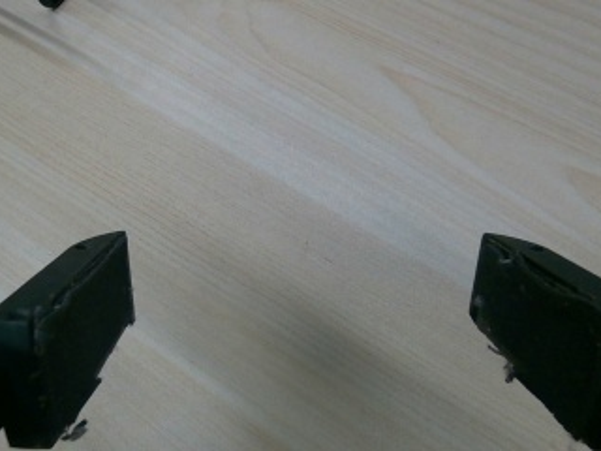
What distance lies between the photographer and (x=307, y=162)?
17.0 cm

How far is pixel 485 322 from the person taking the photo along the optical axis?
9.4 cm

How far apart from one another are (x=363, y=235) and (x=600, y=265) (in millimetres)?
89

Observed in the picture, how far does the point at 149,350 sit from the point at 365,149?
0.12 meters

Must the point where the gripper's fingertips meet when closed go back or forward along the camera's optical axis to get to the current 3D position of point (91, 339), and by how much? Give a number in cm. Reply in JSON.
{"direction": "back", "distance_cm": 4.0}

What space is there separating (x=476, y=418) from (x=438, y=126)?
11.3 centimetres

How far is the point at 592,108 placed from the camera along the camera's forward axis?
18.3cm

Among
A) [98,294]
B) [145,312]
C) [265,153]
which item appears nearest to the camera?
[98,294]

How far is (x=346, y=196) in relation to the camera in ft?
0.55

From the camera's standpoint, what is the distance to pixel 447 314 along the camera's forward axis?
15.5cm

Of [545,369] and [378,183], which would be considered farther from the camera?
[378,183]

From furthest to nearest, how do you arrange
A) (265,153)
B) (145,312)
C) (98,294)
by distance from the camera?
(265,153), (145,312), (98,294)

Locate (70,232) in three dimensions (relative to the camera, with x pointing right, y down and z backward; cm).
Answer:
(-9.2, 0.3, -15.6)

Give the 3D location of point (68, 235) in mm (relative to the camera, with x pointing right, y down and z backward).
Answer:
(-93, 4, -156)

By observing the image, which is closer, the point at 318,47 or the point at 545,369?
the point at 545,369

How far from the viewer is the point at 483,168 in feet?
0.57

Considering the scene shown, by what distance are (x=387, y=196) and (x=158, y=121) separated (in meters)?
0.10

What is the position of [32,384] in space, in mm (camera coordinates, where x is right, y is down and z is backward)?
(-41, 24, -59)

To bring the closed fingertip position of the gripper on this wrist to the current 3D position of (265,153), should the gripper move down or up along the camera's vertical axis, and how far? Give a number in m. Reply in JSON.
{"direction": "up", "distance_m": 0.037}

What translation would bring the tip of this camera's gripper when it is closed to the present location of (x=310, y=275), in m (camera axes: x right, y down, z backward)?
(0.004, 0.012, -0.044)

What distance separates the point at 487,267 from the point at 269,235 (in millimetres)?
86

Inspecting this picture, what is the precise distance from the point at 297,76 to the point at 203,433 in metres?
0.15

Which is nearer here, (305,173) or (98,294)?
(98,294)

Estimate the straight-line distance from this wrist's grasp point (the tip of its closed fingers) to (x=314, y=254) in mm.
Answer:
47

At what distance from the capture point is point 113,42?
0.18 metres

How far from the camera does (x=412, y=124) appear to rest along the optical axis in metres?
0.18

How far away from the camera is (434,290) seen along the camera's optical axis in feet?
0.52
